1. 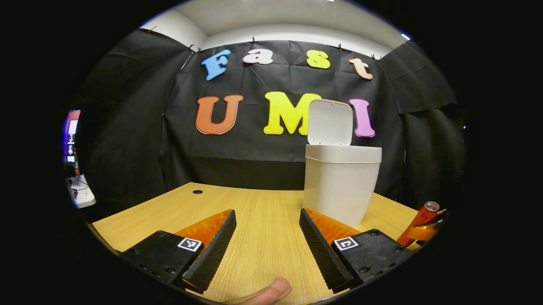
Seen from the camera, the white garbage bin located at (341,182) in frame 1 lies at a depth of eleven inches.
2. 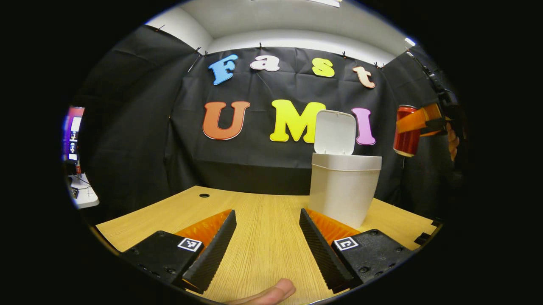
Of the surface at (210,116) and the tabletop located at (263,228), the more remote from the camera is the surface at (210,116).
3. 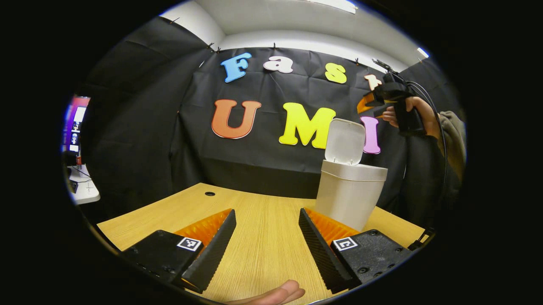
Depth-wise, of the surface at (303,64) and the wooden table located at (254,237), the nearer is the wooden table located at (254,237).
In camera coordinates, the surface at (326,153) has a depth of twenty inches.
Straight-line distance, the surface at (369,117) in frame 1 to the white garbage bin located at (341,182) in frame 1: thirty inches.
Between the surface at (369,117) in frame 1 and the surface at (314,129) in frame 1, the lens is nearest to the surface at (314,129) in frame 1.
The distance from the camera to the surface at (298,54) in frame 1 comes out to thirty-one inches.
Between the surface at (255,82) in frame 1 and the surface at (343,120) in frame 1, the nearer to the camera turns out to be the surface at (343,120) in frame 1.
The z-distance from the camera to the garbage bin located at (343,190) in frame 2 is twelve inches.
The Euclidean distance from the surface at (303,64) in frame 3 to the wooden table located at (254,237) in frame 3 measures fifty-one inches.
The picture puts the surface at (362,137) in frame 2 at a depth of thirty inches.
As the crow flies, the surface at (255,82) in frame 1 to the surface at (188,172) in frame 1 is thirty-one inches.
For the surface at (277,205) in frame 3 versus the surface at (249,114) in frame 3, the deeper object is the surface at (249,114) in frame 3.
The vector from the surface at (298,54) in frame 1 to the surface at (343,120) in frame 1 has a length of thirty-three inches.
